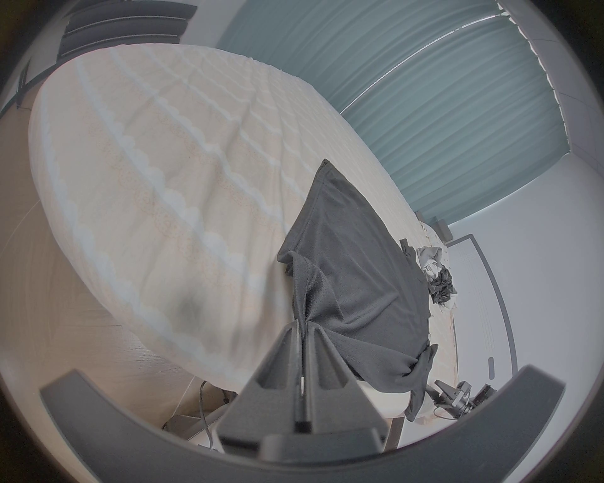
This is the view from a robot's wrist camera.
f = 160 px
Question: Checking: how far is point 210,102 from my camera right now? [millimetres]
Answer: About 180 millimetres.

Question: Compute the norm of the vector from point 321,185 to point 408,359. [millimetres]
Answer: About 368 millimetres.

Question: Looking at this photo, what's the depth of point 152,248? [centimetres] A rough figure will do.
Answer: About 9 centimetres.

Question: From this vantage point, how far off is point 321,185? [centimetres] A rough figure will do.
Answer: About 28 centimetres.

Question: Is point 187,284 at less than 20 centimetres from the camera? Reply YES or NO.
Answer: YES.

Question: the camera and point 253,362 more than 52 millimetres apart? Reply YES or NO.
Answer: YES.

